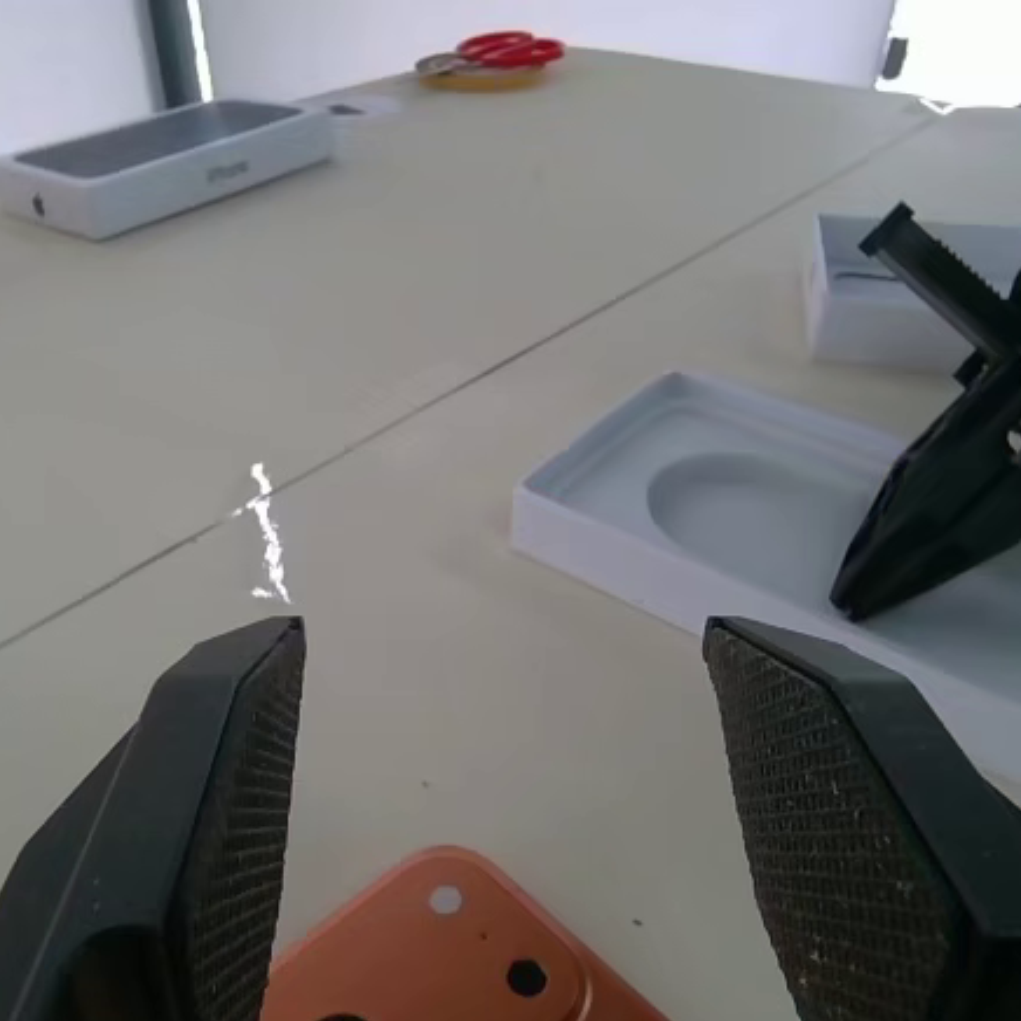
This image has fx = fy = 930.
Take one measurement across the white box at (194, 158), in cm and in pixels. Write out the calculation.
Real size ≈ 20.4 cm
Endpoints: (4, 209), (330, 122)
Size in pixels = √((330 − 4)² + (209 − 122)²) = 337 px
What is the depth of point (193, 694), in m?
0.077
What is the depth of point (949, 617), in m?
0.231
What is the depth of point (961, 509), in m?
0.224
